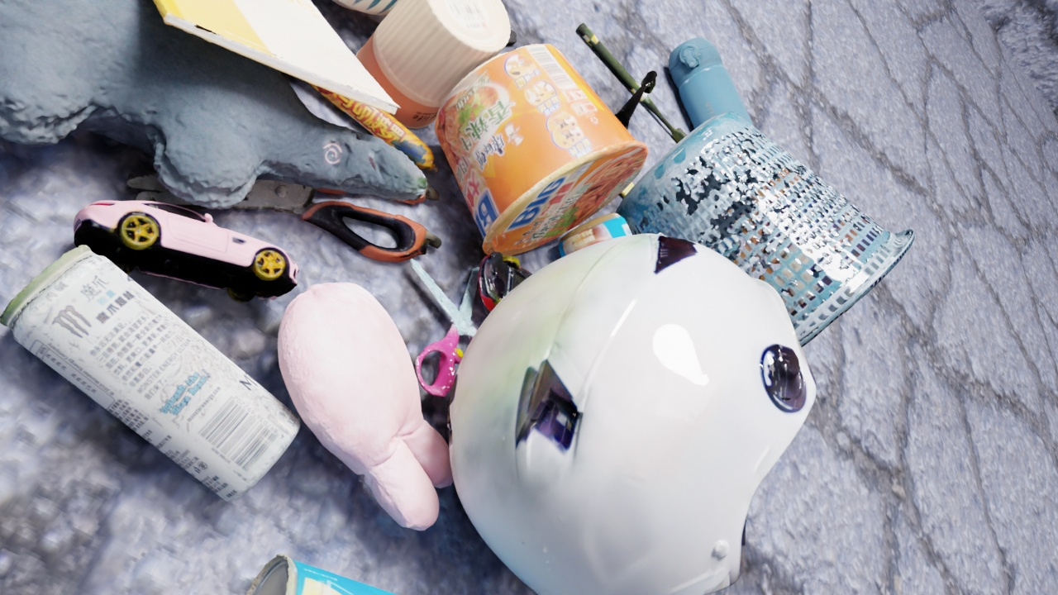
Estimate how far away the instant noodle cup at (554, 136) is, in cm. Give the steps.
Opposite edges: (484, 253), (635, 138)
Physical size across the view: about 15.1 cm
Size in pixels = sqrt((635 - 484)^2 + (253 - 138)^2) = 190 px
Focal length: about 760 px
Depth = focal length * physical size / size in pixels = 760 * 15.1 / 190 = 60.4 cm
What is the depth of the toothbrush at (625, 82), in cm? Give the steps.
Opposite edges: (580, 23), (682, 138)
Physical size across the view: about 17.4 cm
Size in pixels = sqrt((682 - 580)^2 + (138 - 23)^2) = 154 px
Depth = focal length * physical size / size in pixels = 760 * 17.4 / 154 = 85.9 cm
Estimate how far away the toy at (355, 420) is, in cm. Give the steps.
Opposite edges: (314, 284), (414, 530)
Physical size across the view: about 16.2 cm
Size in pixels = sqrt((414 - 314)^2 + (530 - 284)^2) = 266 px
Depth = focal length * physical size / size in pixels = 760 * 16.2 / 266 = 46.3 cm
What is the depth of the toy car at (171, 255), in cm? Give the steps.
Opposite edges: (75, 217), (296, 275)
Physical size across the view: about 13.2 cm
Size in pixels = sqrt((296 - 75)^2 + (275 - 217)^2) = 228 px
Depth = focal length * physical size / size in pixels = 760 * 13.2 / 228 = 44.0 cm
